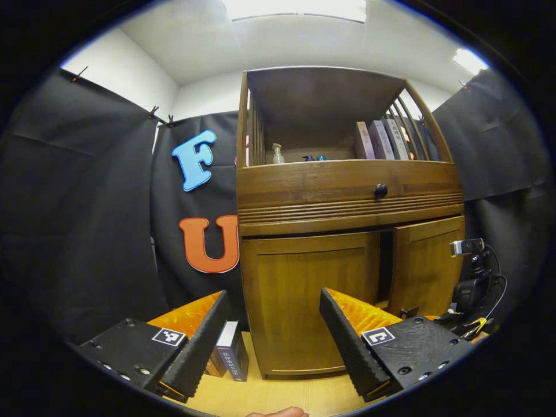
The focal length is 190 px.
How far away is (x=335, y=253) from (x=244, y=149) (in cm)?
29.7

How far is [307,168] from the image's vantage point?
0.31 meters

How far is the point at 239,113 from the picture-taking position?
1.264 feet

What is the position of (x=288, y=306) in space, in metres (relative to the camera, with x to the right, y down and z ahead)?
(0.021, 0.215, 0.314)

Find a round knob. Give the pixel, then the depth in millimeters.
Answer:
(380, 190), 294 millimeters

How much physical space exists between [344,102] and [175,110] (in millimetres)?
1334

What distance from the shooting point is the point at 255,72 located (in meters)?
0.43

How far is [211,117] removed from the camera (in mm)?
851

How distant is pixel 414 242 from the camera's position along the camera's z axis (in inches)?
11.11

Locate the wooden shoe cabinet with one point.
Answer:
(344, 202)

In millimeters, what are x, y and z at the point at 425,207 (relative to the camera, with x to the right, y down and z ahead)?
(300, -4, 289)

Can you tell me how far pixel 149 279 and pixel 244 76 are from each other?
95.6 centimetres

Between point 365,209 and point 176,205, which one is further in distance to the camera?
point 176,205

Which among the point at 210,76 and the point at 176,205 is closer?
the point at 176,205

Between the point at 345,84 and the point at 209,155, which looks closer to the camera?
the point at 345,84

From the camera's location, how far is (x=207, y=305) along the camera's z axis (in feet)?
0.36

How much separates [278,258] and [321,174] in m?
0.18

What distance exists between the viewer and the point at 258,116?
0.61 m

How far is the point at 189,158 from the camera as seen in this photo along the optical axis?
31.14 inches
